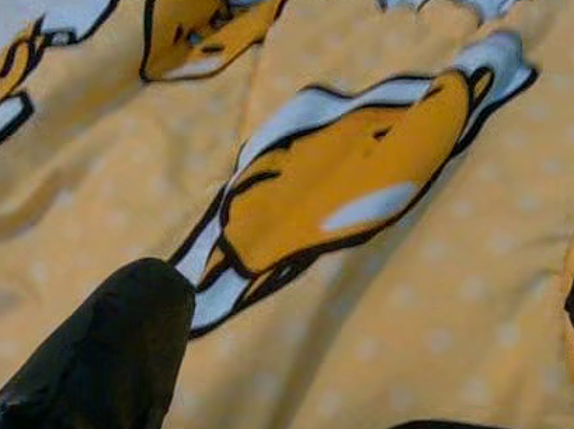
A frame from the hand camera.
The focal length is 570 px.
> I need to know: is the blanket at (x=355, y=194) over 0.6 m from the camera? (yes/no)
No
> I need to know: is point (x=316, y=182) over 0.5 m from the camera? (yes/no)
No
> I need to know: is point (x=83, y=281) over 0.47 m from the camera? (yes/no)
No
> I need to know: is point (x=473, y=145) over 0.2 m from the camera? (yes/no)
Yes
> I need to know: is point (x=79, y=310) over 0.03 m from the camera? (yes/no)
Yes
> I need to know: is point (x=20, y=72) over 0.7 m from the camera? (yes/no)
No
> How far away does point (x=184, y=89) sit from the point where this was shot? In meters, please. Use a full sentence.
The image puts point (x=184, y=89) at a depth of 0.382 m.
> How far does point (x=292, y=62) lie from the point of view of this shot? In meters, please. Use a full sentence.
The distance from the camera to point (x=292, y=62) is 0.377 m.
